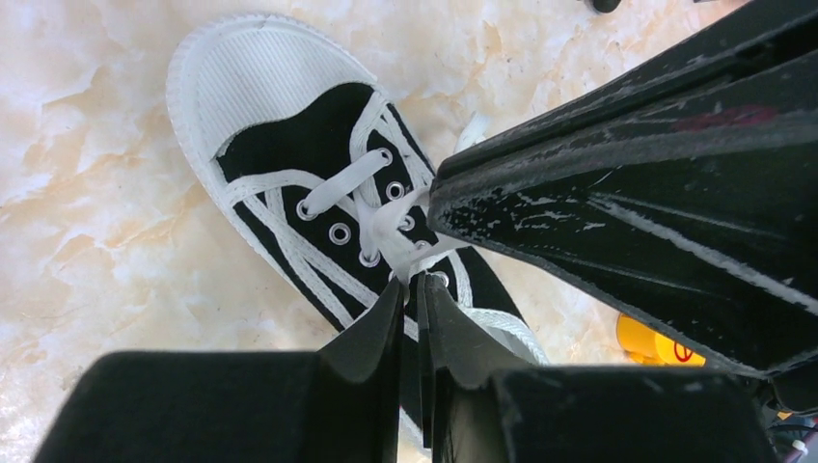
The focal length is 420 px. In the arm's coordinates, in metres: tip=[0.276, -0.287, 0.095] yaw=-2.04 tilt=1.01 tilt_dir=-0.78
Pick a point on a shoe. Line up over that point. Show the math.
Shoe: at (302, 151)
Where the gripper would land: (349, 277)
Error right in the image ~ -0.034 m
Error up in the image ~ 0.053 m
Image right, in the arm's axes = (cos(yaw), sin(yaw)) = (cos(-2.04), sin(-2.04)) = (-0.452, -0.892)
Image up, in the arm's axes = (-sin(yaw), cos(yaw)) = (0.892, -0.452)
Move = error right * image right + error up * image up = -0.034 * (-0.452, -0.892) + 0.053 * (0.892, -0.452) = (0.063, 0.006) m
Target = tip + move = (0.276, -0.287) + (0.063, 0.006) = (0.339, -0.281) m
Length of the move = sqrt(0.063**2 + 0.006**2) = 0.063 m
Lined up to begin with (within 0.02 m)? 0.063 >= 0.02, so no
